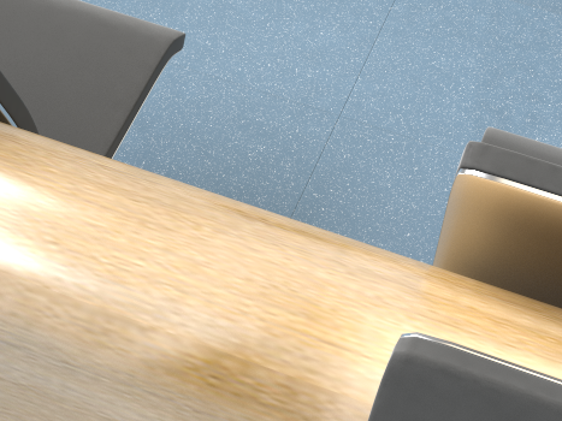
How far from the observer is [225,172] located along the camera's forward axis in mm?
1961

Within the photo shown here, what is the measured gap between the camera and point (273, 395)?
0.83 metres

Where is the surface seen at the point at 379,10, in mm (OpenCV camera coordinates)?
(211, -428, 2278)

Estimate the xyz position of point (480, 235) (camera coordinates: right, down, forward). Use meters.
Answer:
(0.17, 0.02, 0.93)

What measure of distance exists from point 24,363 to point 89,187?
0.51ft

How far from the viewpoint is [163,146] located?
6.54 ft

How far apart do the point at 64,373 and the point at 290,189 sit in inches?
43.3

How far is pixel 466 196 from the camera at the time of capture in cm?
85

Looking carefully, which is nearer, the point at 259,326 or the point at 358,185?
the point at 259,326

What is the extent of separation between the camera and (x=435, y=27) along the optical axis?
2256 mm

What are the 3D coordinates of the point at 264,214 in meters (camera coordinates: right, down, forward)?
(-0.01, 0.00, 0.92)

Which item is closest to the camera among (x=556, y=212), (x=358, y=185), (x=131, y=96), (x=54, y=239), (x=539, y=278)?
(x=556, y=212)

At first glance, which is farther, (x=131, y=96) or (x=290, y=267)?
(x=131, y=96)

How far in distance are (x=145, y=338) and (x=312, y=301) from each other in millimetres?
135

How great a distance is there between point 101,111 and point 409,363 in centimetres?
90

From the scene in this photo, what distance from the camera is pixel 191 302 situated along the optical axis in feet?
2.76

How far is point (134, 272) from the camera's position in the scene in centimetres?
85

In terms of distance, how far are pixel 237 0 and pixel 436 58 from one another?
1.44 feet

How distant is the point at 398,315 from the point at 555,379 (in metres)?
0.17

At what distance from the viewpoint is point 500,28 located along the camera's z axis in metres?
2.27

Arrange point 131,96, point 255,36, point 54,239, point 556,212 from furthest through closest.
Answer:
point 255,36 → point 131,96 → point 54,239 → point 556,212

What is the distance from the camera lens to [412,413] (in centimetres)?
71

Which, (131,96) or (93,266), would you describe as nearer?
(93,266)
